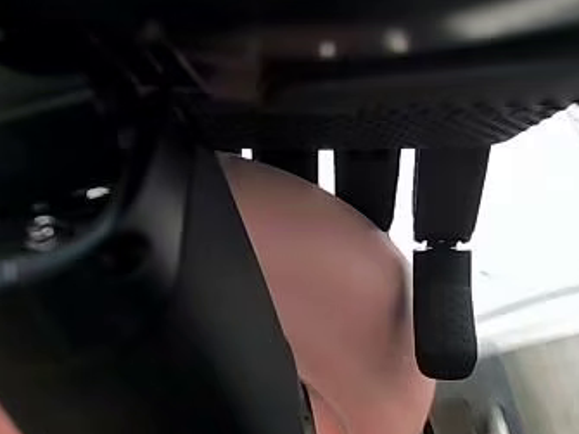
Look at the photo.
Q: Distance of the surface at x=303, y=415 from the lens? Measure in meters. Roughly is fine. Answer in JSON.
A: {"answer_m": 0.08}
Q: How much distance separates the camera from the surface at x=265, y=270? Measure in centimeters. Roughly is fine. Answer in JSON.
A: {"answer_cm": 10}
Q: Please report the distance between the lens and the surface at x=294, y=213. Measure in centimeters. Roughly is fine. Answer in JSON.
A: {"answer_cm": 10}
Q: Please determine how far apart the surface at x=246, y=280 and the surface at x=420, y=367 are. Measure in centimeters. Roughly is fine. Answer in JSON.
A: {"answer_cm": 7}
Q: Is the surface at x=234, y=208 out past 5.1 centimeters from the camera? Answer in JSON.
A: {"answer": true}
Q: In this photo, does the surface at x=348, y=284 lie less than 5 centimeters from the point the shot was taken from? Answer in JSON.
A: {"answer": false}
